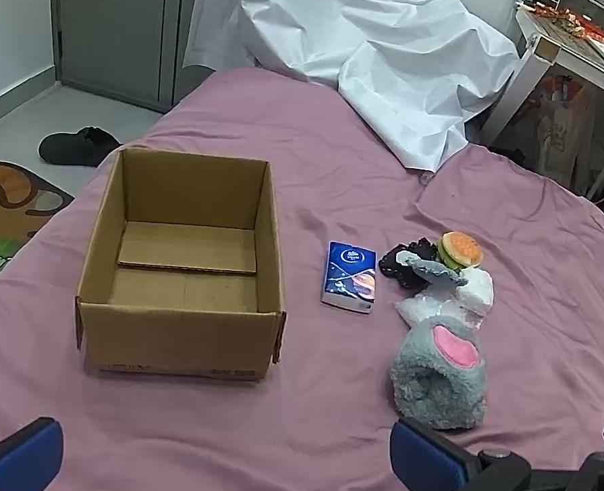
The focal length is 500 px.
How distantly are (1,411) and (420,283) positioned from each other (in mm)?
415

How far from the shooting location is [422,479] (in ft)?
0.371

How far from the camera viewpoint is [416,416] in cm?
39.1

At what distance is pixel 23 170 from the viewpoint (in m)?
1.210

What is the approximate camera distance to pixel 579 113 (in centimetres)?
98.8

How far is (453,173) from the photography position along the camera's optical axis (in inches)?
27.94

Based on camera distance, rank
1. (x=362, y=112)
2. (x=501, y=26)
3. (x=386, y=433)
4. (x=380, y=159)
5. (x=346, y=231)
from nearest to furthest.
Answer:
(x=386, y=433) → (x=346, y=231) → (x=380, y=159) → (x=362, y=112) → (x=501, y=26)

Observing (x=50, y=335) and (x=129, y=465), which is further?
(x=50, y=335)

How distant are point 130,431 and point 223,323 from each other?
11.7 cm

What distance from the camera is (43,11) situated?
1388mm

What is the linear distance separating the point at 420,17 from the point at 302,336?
733 mm

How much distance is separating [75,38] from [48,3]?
0.163 metres

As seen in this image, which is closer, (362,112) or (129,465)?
(129,465)

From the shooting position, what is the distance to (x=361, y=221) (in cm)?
58.8

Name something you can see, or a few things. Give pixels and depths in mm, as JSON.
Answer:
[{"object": "burger toy", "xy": [459, 250], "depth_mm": 551}, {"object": "white sheet", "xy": [341, 33], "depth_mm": 893}, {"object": "blue tissue pack", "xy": [350, 276], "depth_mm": 495}]

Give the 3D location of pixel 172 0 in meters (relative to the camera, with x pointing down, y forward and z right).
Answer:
(-0.722, 1.307, -0.348)

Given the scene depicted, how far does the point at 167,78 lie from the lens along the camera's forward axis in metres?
1.470

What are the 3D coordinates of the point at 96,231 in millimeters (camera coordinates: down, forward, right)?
(-13, 375, -161)
